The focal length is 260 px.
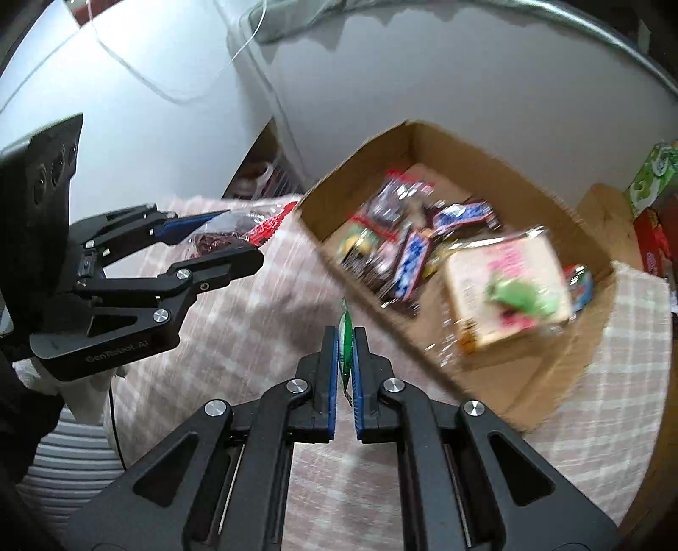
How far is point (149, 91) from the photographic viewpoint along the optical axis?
0.28 meters

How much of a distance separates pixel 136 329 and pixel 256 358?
169 mm

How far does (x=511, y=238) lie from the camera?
0.586 feet

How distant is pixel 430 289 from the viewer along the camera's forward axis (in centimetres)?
22.0

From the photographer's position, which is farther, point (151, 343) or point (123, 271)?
point (123, 271)

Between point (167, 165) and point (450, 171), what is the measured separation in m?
0.47

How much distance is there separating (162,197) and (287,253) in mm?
319

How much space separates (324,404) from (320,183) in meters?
0.19

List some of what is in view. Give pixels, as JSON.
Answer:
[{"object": "thin green packet", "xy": [345, 339]}]

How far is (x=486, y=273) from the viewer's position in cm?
17.4

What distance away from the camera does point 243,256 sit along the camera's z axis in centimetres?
13.5

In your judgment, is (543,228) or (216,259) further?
(543,228)

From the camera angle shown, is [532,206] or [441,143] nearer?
[532,206]

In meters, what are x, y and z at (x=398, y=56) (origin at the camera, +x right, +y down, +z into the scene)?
(0.122, -0.444, 0.404)

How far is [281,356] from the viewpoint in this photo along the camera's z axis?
0.23 m

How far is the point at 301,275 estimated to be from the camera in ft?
0.86

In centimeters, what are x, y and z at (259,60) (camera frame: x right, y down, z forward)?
(-20.0, -51.4, 47.2)

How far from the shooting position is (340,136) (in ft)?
2.22
